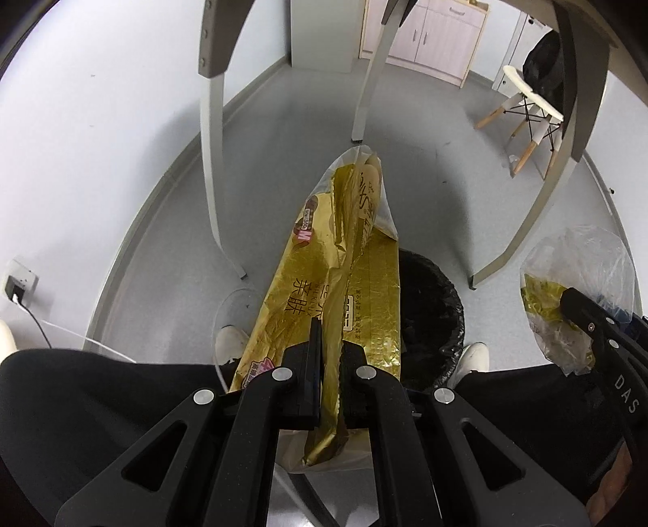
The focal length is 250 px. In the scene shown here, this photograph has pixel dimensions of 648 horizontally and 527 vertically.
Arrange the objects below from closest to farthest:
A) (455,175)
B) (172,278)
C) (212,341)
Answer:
(212,341) → (172,278) → (455,175)

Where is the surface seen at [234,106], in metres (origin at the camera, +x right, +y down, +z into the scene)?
(-0.412, -0.759, 0.952)

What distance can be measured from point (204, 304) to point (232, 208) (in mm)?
313

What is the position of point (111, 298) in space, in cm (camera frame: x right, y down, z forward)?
(-66.9, 10.2, 58.1)

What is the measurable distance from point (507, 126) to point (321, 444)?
74.90 inches

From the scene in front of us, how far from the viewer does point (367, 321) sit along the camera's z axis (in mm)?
131

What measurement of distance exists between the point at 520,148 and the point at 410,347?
145.0cm

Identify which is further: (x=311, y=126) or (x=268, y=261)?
(x=311, y=126)

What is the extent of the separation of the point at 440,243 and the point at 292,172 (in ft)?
1.75

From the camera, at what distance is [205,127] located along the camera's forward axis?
27.2 centimetres

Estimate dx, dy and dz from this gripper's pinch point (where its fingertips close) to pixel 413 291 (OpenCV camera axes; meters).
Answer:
(0.177, 0.013, 0.322)

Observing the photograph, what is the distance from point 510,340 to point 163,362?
101.5 cm

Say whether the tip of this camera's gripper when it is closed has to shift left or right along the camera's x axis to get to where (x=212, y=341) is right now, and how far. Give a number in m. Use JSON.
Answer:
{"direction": "left", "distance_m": 0.276}

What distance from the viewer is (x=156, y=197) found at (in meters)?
0.71

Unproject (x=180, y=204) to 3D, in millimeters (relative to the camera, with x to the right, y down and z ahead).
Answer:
(-488, -215, 745)

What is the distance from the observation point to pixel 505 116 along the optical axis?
118.0 cm

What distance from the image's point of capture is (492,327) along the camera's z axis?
60.2cm

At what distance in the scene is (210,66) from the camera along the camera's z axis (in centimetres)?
19.5

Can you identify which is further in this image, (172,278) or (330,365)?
(172,278)

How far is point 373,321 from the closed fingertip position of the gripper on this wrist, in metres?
0.03

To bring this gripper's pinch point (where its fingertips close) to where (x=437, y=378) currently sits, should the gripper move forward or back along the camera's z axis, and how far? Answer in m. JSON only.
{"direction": "forward", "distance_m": 0.189}

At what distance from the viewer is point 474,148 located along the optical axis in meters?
0.93

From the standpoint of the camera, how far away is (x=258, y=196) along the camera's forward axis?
75.8 cm

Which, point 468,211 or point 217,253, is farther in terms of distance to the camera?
point 468,211

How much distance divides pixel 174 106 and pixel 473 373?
119.3 centimetres

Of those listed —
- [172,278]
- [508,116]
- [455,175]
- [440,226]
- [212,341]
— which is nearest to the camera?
[212,341]

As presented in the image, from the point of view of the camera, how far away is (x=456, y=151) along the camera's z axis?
90.8 cm
